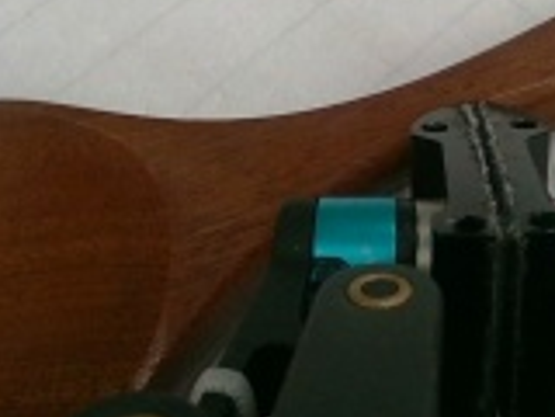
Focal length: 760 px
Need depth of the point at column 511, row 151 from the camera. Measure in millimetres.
82 mm.
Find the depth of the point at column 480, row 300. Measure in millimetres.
73 mm.
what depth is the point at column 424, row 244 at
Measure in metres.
0.078 m.
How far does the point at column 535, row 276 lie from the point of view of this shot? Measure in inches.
2.8 in.
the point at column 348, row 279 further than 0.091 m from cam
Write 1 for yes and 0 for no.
0
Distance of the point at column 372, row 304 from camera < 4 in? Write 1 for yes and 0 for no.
1
